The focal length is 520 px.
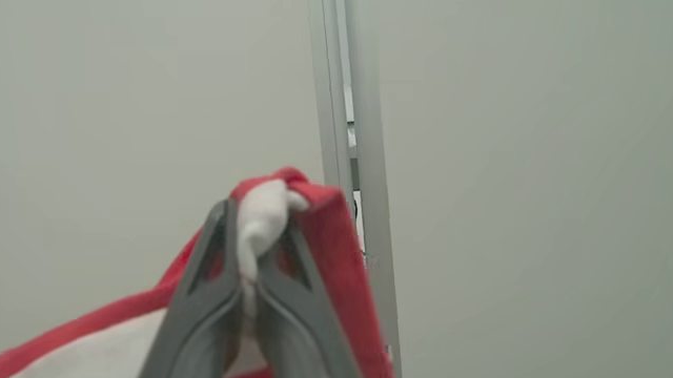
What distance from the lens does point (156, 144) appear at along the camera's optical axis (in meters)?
0.680

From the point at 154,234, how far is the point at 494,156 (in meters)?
0.444

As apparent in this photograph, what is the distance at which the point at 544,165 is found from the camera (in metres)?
0.643

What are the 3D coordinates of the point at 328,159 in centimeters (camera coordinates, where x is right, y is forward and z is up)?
(-1.2, 67.1, 3.9)

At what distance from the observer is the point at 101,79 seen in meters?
0.682

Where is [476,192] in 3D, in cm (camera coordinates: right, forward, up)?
(16.1, 65.4, -0.3)

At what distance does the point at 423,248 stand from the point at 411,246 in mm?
14

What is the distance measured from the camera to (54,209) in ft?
2.274

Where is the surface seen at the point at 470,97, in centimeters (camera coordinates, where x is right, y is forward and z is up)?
(15.5, 64.9, 11.0)

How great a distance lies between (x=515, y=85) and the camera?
643 mm

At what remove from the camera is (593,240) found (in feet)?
2.103

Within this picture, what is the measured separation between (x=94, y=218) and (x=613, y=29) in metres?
0.684

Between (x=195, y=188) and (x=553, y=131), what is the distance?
44.0 cm

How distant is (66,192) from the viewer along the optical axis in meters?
0.691

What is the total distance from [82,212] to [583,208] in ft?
2.076

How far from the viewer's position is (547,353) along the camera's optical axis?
652 mm

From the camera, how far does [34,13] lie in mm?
684

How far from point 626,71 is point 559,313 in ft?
0.920
